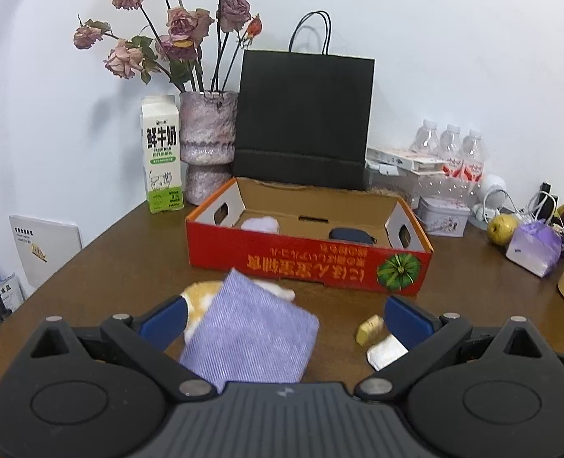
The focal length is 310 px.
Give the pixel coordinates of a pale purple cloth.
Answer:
(261,223)

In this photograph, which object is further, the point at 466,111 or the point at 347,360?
the point at 466,111

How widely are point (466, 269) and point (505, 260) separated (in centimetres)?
12.8

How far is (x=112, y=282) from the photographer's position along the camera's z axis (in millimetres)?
371

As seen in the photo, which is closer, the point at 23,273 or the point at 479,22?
the point at 479,22

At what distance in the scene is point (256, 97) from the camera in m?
0.545

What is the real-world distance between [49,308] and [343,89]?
0.581 meters

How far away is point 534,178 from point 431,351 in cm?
86.7

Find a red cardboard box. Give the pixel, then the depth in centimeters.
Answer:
[309, 263], 39.0 centimeters

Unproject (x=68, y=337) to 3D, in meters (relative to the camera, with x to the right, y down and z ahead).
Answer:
(-0.064, 0.033, 0.072)

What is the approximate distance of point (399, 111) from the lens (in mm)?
620

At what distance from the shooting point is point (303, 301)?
0.369 metres

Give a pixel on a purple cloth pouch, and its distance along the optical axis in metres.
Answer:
(251, 337), 0.242 metres

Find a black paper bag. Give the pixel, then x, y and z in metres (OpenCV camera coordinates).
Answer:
(303, 120), at (0.039, -0.202, 0.551)

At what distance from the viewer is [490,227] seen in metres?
0.554

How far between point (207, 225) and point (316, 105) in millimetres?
311

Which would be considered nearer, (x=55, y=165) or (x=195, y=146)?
(x=195, y=146)

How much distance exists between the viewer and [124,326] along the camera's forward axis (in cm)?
8.6

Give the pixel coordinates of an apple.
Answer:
(501,230)

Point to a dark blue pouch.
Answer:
(352, 236)

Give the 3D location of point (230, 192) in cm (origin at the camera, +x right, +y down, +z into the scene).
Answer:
(-9.4, -6.7, 55.5)

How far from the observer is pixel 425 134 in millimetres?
614

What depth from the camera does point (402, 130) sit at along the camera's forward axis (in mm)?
638
